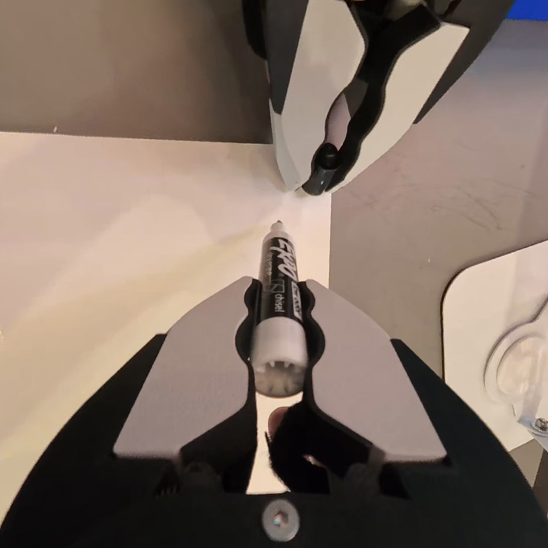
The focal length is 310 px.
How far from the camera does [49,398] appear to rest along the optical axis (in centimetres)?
17.8

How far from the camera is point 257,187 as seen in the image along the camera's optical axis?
0.191m

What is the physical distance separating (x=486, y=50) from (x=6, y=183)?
0.294 metres

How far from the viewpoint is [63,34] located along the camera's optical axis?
0.506 feet

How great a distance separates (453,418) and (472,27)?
0.144 m

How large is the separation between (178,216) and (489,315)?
265 millimetres

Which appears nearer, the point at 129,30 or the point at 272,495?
the point at 272,495

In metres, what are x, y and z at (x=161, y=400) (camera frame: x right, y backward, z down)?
(-0.027, -0.072, 0.030)

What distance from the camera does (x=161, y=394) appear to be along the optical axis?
7.3 centimetres

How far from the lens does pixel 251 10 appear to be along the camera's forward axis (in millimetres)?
140

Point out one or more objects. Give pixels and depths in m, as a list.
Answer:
- black dry-erase marker (274,284): 0.115 m
- whiteboard (71,232): 0.168 m

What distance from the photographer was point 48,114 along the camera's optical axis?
0.157 meters

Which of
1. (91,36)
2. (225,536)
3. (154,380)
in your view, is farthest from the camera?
(91,36)

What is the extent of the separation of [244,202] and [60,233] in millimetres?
98

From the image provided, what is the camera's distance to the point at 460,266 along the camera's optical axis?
0.249 meters

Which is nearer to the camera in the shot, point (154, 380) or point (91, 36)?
point (154, 380)

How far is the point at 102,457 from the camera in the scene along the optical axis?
0.059 metres

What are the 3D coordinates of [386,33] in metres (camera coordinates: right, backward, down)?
(0.045, -0.135, -0.096)
